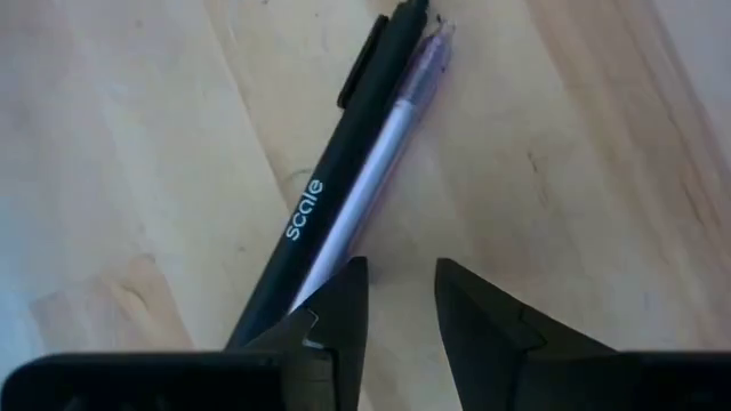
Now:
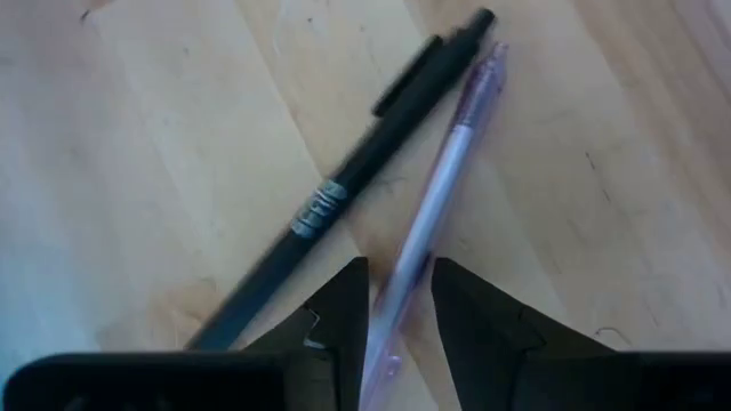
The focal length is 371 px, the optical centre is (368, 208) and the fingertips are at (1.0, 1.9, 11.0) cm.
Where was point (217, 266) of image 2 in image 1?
[158, 242]
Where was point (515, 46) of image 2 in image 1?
[462, 29]
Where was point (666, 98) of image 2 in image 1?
[607, 105]
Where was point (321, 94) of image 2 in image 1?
[273, 79]
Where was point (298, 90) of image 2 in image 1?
[251, 75]
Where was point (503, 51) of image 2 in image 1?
[449, 31]
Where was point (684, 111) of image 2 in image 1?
[624, 119]
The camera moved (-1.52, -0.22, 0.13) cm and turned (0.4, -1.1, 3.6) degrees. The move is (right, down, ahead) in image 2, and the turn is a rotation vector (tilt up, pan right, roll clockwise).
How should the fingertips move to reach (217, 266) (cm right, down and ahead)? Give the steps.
In image 1: (158, 242)
Lens distortion: small
Corrected for the turn = (158, 242) rotated by (-0.4, 1.1, -3.6) degrees = (170, 257)
Shift in x = 170 − 217 = -47 px
Pixels from centre = 170 − 368 = -198 px
Depth = (focal length × move right − pixels from centre × move ahead) / shift = (371 × (-1.52) − (-198) × 0.13) / (-47) = (-563.92 − (-25.74)) / (-47) = -538.18 / (-47) = 11.5 cm
Right of the camera = (x − centre x) × depth / focal length = (217 − 368) × 11.5 / 371 = -4.7 cm
Down from the camera = (y − centre y) × depth / focal length = (266 − 208) × 11.5 / 371 = 1.8 cm
Offset = (right, down, depth) − fingertips = (-4.7, 1.8, 11.5) − (1.0, 1.9, 11.0) = (-5.7, -0.1, 0.5) cm
Would the fingertips close on that exact spot? no
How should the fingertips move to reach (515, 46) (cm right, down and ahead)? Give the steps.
In image 1: (462, 29)
Lens distortion: small
Corrected for the turn = (462, 29) rotated by (-0.4, 1.1, -3.6) degrees = (458, 26)
Shift in x = 458 − 515 = -57 px
Pixels from centre = 458 − 368 = 90 px
Depth = (focal length × move right − pixels from centre × move ahead) / shift = (371 × (-1.52) − 90 × 0.13) / (-57) = (-563.92 − 11.7) / (-57) = -575.62 / (-57) = 10.1 cm
Right of the camera = (x − centre x) × depth / focal length = (515 − 368) × 10.1 / 371 = 4.0 cm
Down from the camera = (y − centre y) × depth / focal length = (46 − 208) × 10.1 / 371 = -4.4 cm
Offset = (right, down, depth) − fingertips = (4.0, -4.4, 10.1) − (1.0, 1.9, 11.0) = (3.0, -6.3, -0.9) cm
Would the fingertips close on that exact spot? no
